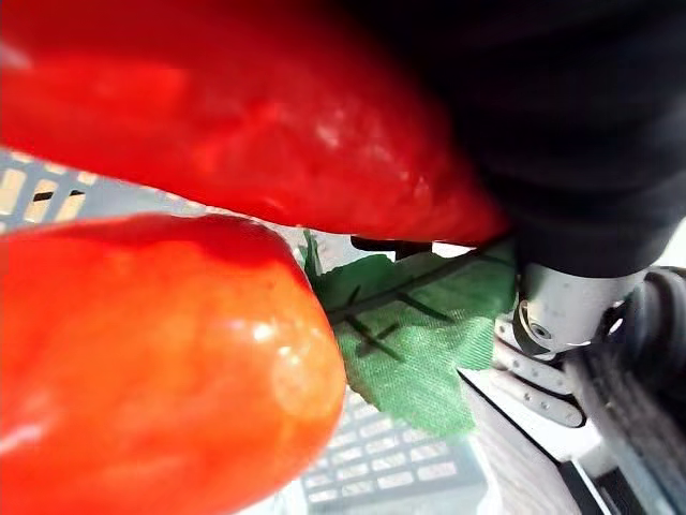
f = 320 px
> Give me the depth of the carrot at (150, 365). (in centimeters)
5.2 cm
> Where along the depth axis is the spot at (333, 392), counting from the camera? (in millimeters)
70 mm
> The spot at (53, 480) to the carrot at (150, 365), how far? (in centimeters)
2.0 cm
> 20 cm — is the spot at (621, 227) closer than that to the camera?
yes
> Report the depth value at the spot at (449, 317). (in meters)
0.089 m
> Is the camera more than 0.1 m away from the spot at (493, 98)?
no
